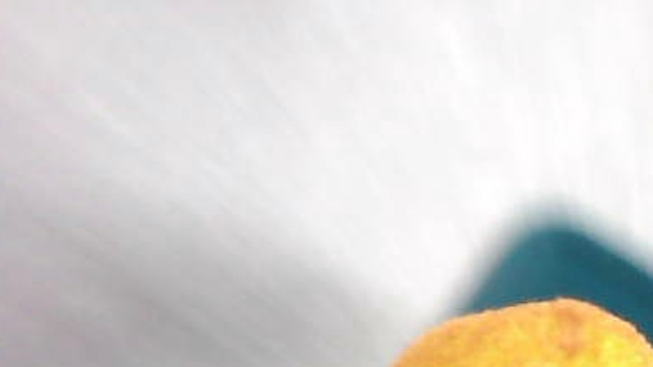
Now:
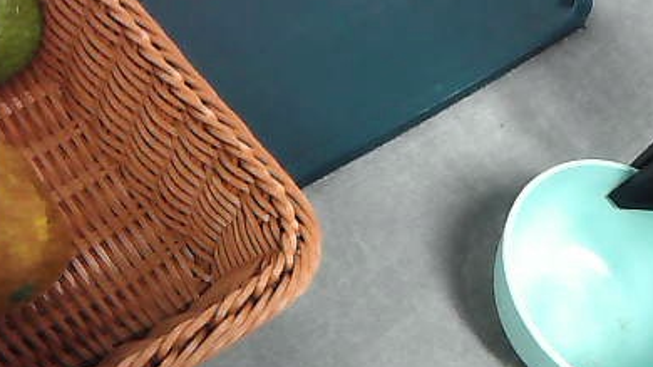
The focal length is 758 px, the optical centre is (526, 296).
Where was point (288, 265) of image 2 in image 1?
out of view
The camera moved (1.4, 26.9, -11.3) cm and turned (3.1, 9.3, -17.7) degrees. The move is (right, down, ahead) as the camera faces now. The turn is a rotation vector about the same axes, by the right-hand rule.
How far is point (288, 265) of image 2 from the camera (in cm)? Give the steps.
Same point in image 1: out of view, so can't triangulate
Depth by eye ≈ 28.0 cm
